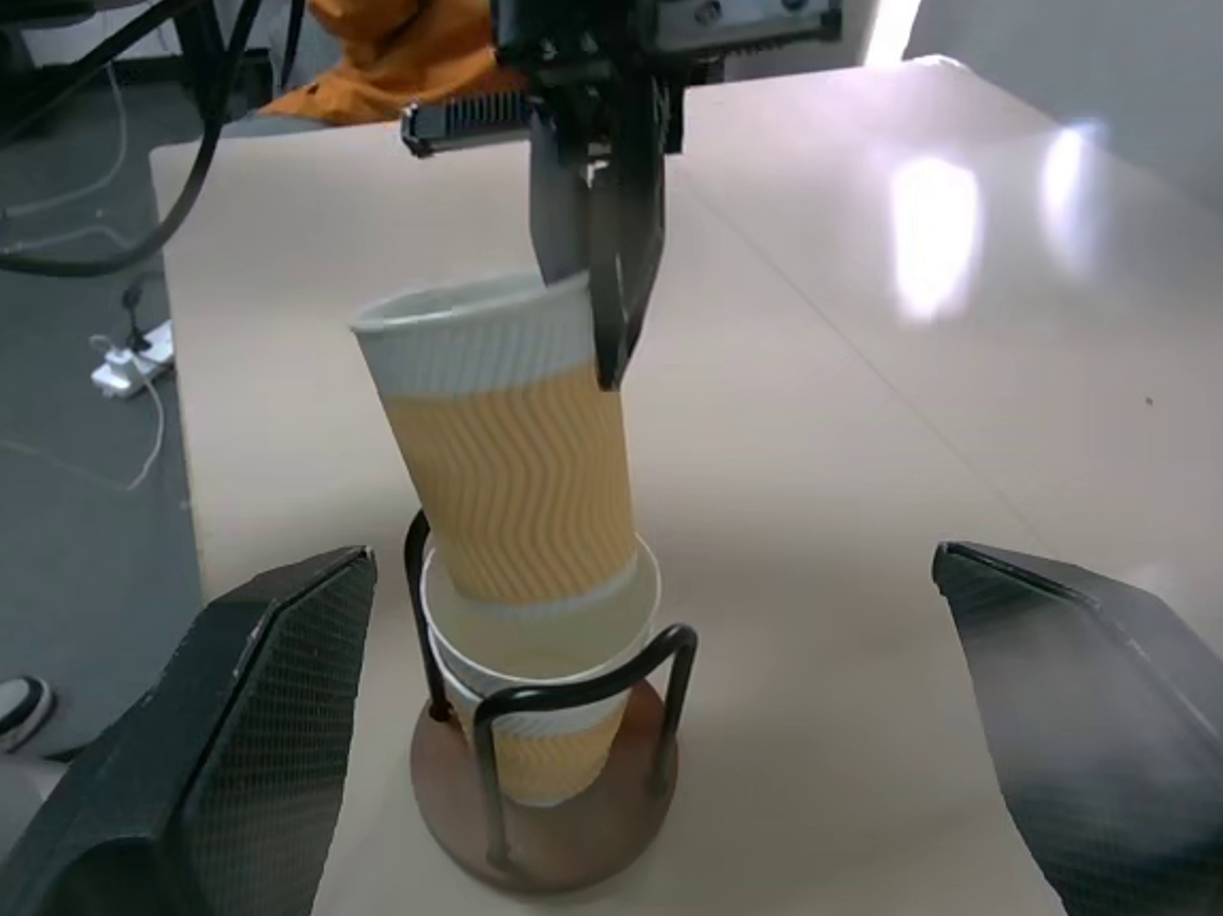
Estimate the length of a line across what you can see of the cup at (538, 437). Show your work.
Physical size ~ 5.7 cm
Edges: (410, 473), (621, 414)
Apparent size = sqrt((621 - 410)**2 + (473 - 414)**2) = 219 px
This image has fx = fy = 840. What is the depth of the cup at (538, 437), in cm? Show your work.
Depth = focal length * physical size / apparent size = 840 * 5.7 / 219 = 21.9 cm
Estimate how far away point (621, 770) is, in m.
0.327
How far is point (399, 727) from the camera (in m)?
0.338
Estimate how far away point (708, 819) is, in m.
0.317
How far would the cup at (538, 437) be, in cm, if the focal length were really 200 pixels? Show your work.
Depth = focal length * physical size / apparent size = 200 * 5.7 / 219 = 5.2 cm
